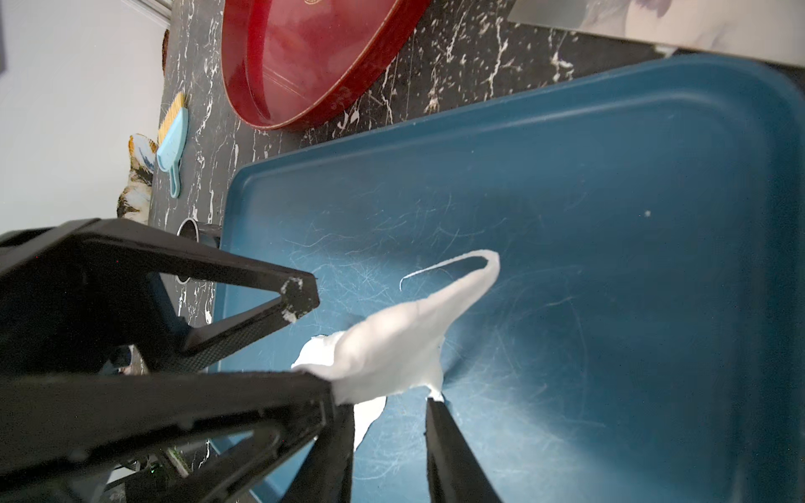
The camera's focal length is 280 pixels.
Which way to the dark blue rectangular plastic tray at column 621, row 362 from the tool tip, left or right?
A: left
B: right
Answer: B
What advance is still needed to bring the fingertips level with the dark blue rectangular plastic tray? Round it.
Answer: 0.02 m
